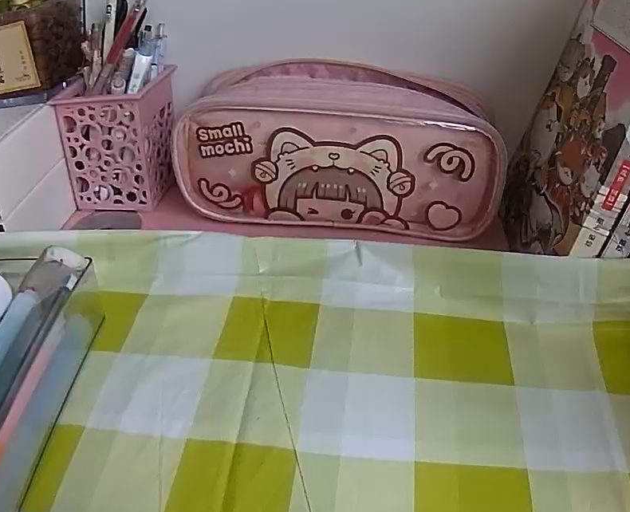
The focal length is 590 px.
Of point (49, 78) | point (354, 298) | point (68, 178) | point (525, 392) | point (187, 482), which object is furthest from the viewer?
point (68, 178)

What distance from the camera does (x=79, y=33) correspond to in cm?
43.1

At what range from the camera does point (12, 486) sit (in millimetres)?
236

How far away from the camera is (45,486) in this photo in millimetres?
250

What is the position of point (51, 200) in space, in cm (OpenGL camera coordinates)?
(-20.0, 5.0, -42.5)

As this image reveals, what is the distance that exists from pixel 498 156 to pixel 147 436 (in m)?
0.280

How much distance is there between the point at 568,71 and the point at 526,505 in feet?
0.984

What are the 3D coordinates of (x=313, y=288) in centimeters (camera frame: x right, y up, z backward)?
(-0.1, -2.0, -37.0)

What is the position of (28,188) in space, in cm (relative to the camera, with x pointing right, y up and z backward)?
(-20.2, 5.7, -39.0)

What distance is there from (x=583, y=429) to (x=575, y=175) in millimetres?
150

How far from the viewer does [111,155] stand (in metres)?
0.433

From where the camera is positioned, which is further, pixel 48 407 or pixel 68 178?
pixel 68 178

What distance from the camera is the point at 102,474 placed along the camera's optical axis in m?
0.258

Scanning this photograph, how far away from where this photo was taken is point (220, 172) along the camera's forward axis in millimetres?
408

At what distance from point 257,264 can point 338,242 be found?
0.053 m

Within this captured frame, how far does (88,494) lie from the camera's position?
248 millimetres

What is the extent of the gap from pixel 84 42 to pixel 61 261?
20.8 cm

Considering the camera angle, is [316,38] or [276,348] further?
[316,38]

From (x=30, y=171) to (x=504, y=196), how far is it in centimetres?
36.1

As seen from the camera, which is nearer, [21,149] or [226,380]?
[226,380]

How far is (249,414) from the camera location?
0.290 meters

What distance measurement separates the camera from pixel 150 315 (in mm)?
353

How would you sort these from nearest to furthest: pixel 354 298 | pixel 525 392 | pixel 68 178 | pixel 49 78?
pixel 525 392 → pixel 354 298 → pixel 49 78 → pixel 68 178
